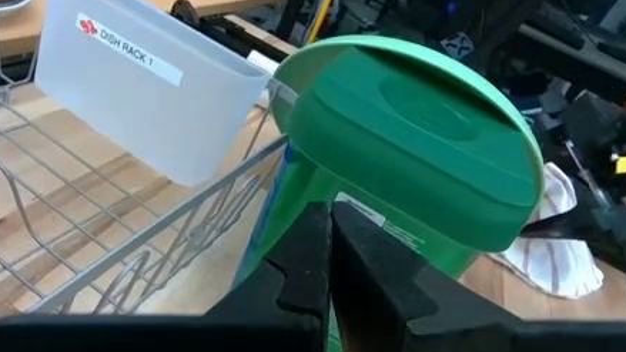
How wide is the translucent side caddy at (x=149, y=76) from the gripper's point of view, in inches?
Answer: Somewhere near 4.6in.
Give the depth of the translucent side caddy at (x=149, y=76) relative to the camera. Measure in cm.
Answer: About 35.2cm from the camera.
